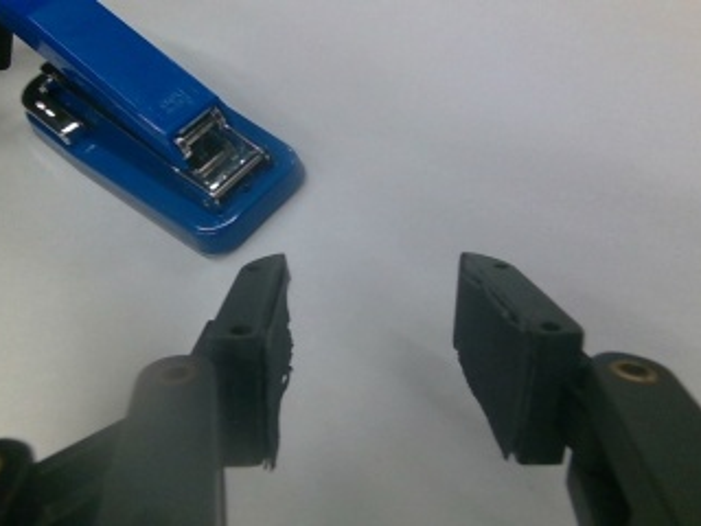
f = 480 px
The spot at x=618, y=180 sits 6.1 inches from the camera.
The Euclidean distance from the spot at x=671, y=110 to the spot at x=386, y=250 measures 4.4 inches.
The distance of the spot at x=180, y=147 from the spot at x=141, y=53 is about 1.6 inches.
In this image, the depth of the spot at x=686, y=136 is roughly 6.3 inches.
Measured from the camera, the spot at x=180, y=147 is 5.8 inches away.
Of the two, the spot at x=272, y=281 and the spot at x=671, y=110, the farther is the spot at x=671, y=110.
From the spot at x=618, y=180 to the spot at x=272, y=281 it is 4.9 inches.
